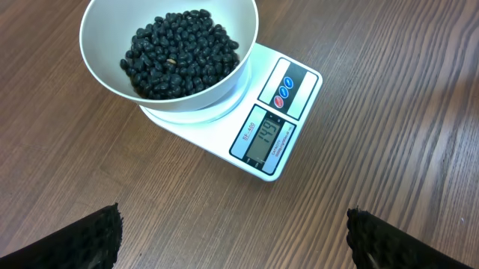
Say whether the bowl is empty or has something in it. Has something in it
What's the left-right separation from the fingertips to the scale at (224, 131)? left 0.018 meters
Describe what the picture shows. A white bowl of black beans sits on a white digital kitchen scale on a wooden surface, with two dark gripper fingers at the bottom edge.
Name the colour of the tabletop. Brown
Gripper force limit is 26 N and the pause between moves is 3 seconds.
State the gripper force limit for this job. The gripper force limit is 26 N.
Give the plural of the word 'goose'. The plural of 'goose' is 'geese'.
